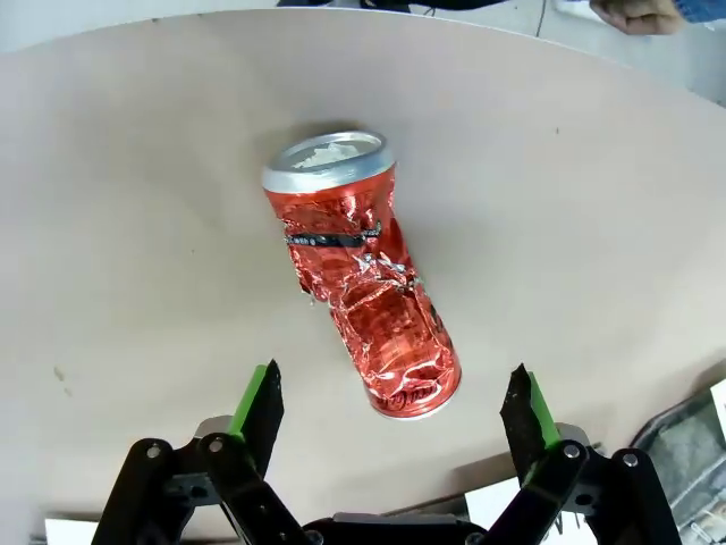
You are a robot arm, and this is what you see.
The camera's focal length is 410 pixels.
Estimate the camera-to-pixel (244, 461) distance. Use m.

~0.091 m

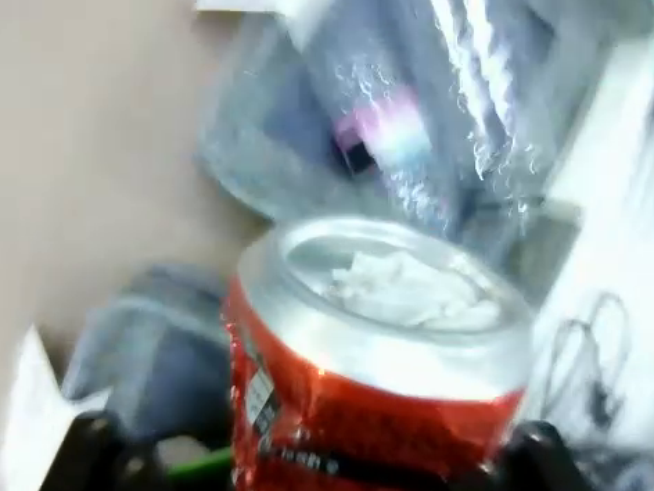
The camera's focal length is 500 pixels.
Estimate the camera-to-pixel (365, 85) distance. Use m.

~0.279 m

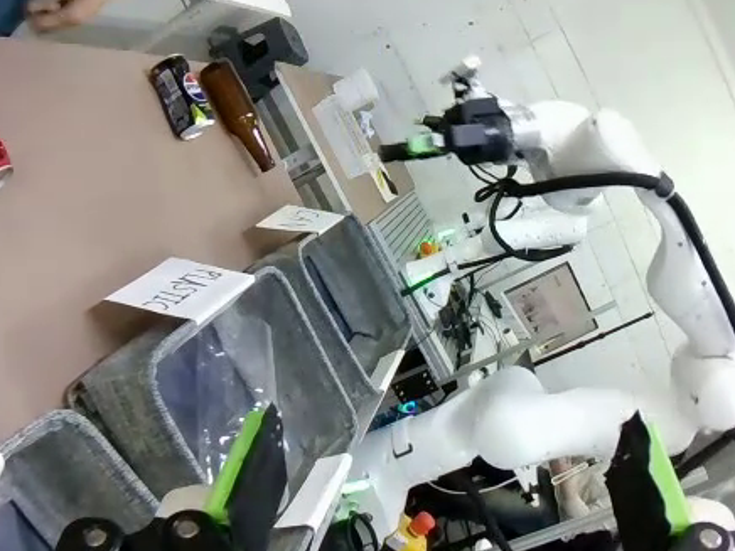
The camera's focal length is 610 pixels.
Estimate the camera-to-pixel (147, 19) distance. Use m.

~2.311 m

